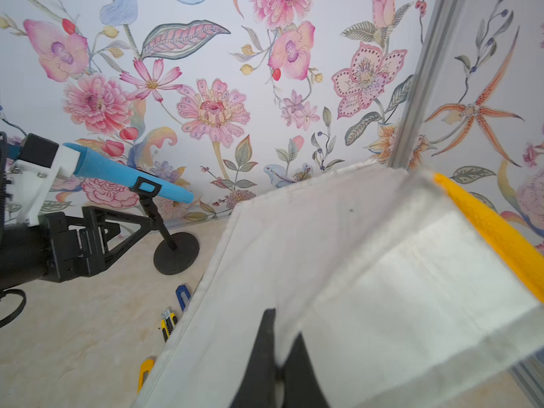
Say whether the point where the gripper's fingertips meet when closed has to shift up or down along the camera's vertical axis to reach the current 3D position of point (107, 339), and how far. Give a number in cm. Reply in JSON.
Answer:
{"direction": "down", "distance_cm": 21.2}

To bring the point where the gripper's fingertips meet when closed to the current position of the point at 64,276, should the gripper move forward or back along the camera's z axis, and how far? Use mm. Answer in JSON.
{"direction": "forward", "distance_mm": 139}

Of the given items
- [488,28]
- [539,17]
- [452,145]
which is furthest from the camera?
[452,145]

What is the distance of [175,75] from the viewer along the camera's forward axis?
0.44 metres

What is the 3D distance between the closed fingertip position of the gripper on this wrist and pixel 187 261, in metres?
0.53

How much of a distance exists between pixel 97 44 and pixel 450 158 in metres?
0.73

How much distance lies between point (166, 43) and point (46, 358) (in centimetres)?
61.5

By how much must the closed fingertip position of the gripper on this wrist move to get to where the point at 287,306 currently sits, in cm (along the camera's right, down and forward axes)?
(0.6, 0.8, 3.9)

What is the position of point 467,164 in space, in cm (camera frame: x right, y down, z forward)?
(41.0, -7.8, 46.4)

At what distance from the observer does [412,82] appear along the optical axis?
0.52 metres

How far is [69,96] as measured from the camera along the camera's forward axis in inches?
16.88

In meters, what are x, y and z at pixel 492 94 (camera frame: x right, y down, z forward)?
(0.392, -0.182, 0.388)

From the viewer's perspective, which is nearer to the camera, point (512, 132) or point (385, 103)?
point (512, 132)

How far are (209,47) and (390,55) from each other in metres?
0.38

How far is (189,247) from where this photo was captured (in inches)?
23.79

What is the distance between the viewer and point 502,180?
405mm

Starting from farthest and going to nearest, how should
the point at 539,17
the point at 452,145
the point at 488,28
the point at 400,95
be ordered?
1. the point at 400,95
2. the point at 452,145
3. the point at 488,28
4. the point at 539,17

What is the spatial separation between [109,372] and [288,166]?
55.0 centimetres

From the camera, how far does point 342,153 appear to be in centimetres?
61.8

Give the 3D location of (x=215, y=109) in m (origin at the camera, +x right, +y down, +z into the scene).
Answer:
(-0.122, -0.190, 0.488)

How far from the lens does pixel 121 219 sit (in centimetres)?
26.1

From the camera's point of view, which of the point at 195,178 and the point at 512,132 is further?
the point at 195,178

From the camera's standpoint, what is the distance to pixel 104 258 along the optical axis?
0.25 meters

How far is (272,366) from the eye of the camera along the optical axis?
0.07m

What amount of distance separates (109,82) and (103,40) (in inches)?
2.49

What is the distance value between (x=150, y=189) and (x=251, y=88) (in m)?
0.28

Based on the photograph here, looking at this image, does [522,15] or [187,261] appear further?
[187,261]
